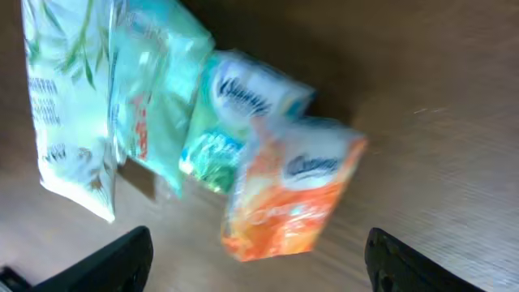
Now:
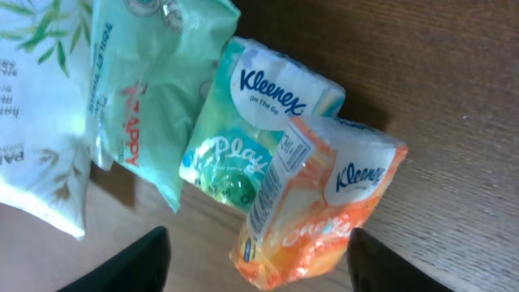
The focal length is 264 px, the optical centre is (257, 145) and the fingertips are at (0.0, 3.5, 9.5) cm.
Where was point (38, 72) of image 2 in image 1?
[72, 88]
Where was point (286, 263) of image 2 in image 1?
[259, 239]
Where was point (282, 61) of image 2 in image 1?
[251, 70]
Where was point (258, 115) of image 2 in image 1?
[234, 115]
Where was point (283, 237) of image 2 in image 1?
[251, 216]
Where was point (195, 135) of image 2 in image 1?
[190, 134]
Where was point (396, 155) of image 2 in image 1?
[352, 146]
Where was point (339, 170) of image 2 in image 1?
[290, 160]
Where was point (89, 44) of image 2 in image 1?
[111, 61]
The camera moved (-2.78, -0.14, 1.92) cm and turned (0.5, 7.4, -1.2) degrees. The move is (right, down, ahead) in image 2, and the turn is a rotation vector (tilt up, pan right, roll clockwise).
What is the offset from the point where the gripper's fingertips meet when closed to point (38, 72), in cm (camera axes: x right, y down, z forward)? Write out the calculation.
Match in image 1: (72, 88)
Lens distortion: small
Corrected for the turn = (72, 88) rotated by (-0.5, -7.4, 1.2) degrees = (18, 80)
Disparity in x = 18 − 38 = -20 px
Pixels from centre = 18 − 257 = -239 px
Depth = (focal length × move right − pixels from centre × move ahead) ÷ disparity = (264 × (-2.78) − (-239) × 1.92) ÷ (-20) = (-733.92 − (-458.88)) ÷ (-20) = -275.04 ÷ (-20) = 13.8 cm
Right of the camera ≈ -11.6 cm
Down from the camera ≈ -3.8 cm
Offset = (right, down, depth) − fingertips = (-11.6, -3.8, 13.8) − (0.0, 3.5, 9.5) = (-11.6, -7.3, 4.3) cm
Between the fingers? no
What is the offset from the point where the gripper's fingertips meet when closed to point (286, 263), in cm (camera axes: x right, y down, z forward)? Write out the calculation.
Match in image 1: (259, 239)
Lens distortion: small
Corrected for the turn = (259, 239) rotated by (-0.5, -7.4, 1.2) degrees = (223, 242)
Disparity in x = 223 − 286 = -63 px
Pixels from centre = 223 − 257 = -34 px
Depth = (focal length × move right − pixels from centre × move ahead) ÷ disparity = (264 × (-2.78) − (-34) × 1.92) ÷ (-63) = (-733.92 − (-65.28)) ÷ (-63) = -668.64 ÷ (-63) = 10.6 cm
Right of the camera = (x − centre x) × depth ÷ focal length = (286 − 257) × 10.6 ÷ 264 = 1.2 cm
Down from the camera = (y − centre y) × depth ÷ focal length = (263 − 145) × 10.6 ÷ 264 = 4.7 cm
Offset = (right, down, depth) − fingertips = (1.2, 4.7, 10.6) − (0.0, 3.5, 9.5) = (1.2, 1.2, 1.1) cm
Between the fingers? maybe
